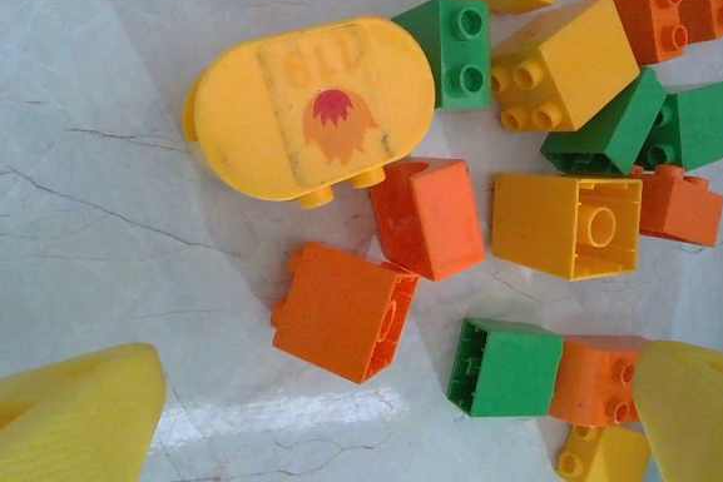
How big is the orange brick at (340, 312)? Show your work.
True span ≈ 3.2 cm
Opposite edges: (322, 367), (359, 257)
Span in pixels = √((359 - 322)² + (367 - 257)²) = 116 px
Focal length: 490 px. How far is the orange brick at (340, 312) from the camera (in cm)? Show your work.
Distance from the camera = focal length · true span / span in pixels = 490 · 3.2 / 116 = 13.5 cm
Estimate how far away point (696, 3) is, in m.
0.218
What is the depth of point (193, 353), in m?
0.140
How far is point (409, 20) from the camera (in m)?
0.152
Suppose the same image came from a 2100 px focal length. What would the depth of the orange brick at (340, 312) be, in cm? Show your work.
Distance from the camera = focal length · true span / span in pixels = 2100 · 3.2 / 116 = 57.9 cm
